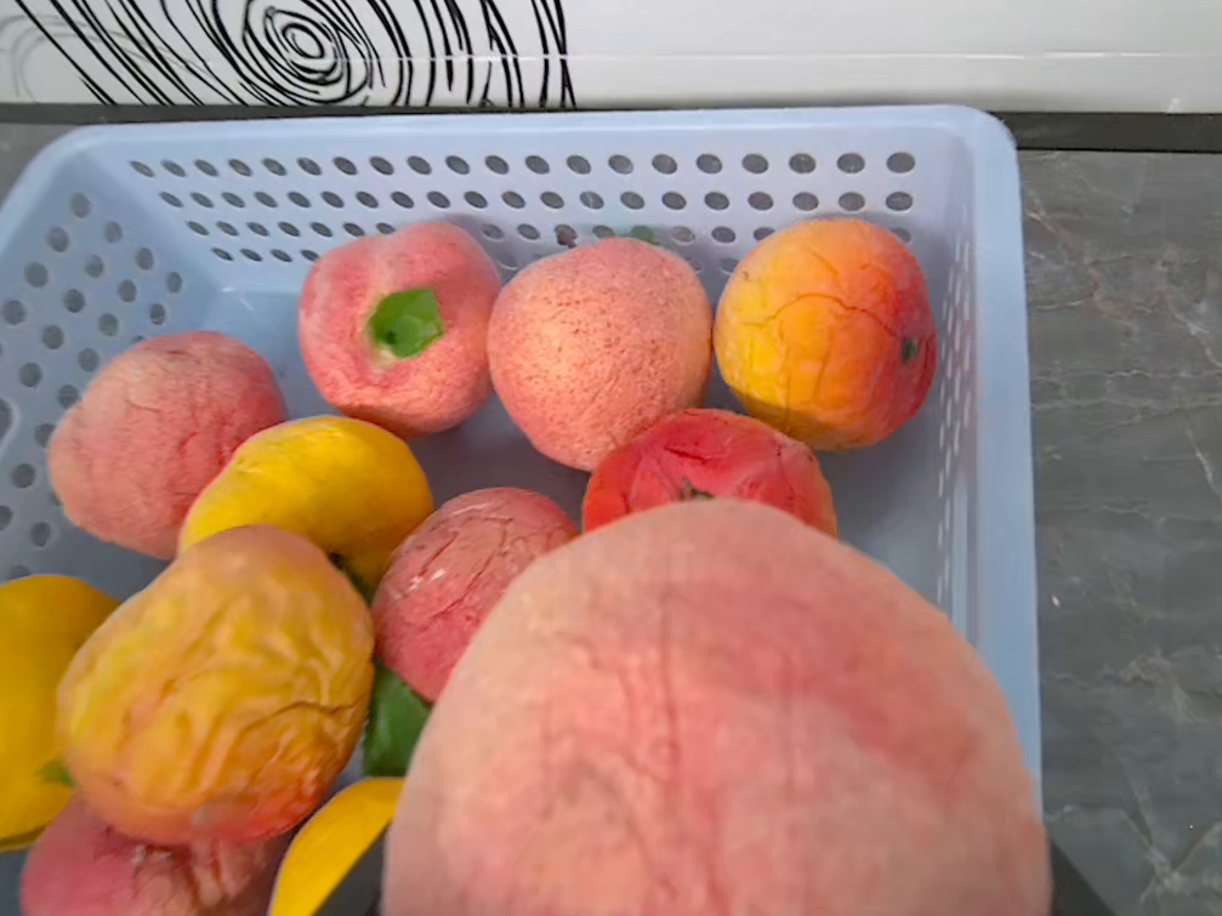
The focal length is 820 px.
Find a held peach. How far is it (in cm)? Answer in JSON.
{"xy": [711, 795], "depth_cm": 6.4}
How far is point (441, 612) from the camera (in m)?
0.210
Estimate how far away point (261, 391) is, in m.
0.281
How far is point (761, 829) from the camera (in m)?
0.063
